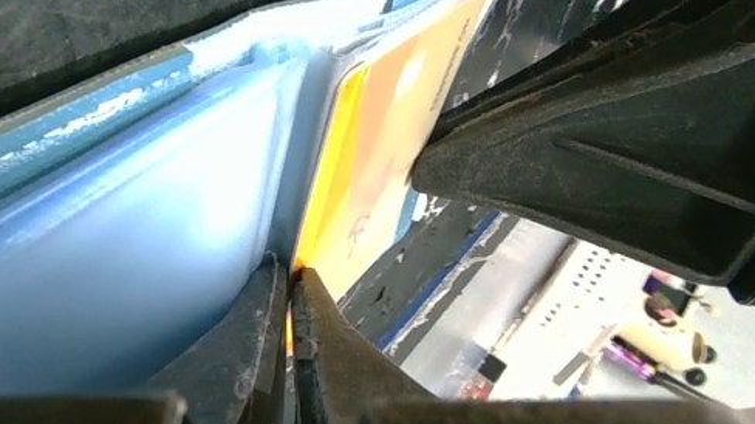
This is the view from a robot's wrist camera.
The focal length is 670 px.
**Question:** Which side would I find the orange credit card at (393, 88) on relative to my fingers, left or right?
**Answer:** right

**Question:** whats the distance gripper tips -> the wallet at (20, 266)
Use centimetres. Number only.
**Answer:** 7.7

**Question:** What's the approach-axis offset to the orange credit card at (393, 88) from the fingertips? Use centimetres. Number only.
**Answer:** 2.1

